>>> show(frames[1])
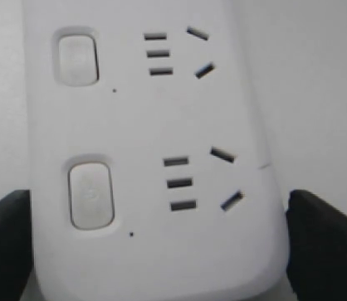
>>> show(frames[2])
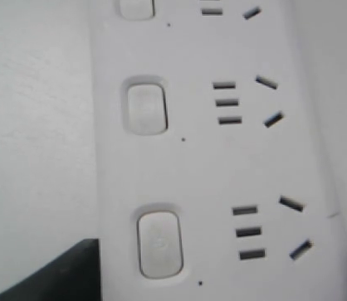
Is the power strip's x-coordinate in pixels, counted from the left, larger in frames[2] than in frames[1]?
yes
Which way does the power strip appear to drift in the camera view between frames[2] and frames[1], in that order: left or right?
left
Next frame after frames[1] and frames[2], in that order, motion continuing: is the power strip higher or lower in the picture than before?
lower
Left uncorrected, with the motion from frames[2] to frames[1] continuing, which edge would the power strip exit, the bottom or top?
top
